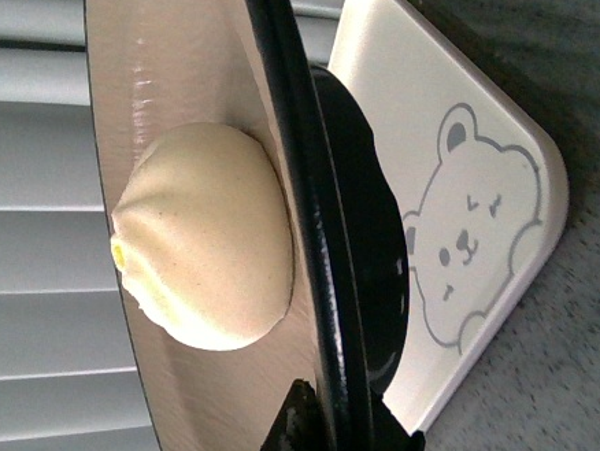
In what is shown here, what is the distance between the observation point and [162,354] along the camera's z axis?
0.23 m

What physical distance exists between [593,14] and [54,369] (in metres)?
0.63

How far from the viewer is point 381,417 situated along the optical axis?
82 millimetres

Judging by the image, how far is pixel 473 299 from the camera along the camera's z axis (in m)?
0.25

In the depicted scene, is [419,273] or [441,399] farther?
[419,273]

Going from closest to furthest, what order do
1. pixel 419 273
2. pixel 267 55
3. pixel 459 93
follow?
pixel 267 55
pixel 459 93
pixel 419 273

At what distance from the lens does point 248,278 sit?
0.13 metres

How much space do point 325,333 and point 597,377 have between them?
0.542ft

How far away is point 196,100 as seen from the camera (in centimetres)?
18.1

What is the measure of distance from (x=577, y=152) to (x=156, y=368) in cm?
18.8

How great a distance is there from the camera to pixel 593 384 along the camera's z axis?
19.3 centimetres

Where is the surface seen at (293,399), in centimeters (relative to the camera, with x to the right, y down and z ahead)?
(-0.1, 2.8, 8.7)

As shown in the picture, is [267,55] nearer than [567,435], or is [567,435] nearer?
[267,55]

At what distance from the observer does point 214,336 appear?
131 millimetres

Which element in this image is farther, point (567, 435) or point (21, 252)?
point (21, 252)

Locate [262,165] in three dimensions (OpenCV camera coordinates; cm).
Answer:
(-0.9, -1.5, 13.6)

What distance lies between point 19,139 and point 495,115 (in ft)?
1.22

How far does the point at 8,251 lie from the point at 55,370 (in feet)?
0.63

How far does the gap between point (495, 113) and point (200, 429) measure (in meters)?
0.18

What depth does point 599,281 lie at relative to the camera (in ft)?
0.64

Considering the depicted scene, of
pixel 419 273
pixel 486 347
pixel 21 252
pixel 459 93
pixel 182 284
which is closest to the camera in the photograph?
pixel 182 284

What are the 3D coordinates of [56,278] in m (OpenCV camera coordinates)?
(-0.245, 0.054, 0.534)

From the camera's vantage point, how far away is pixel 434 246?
0.29 metres
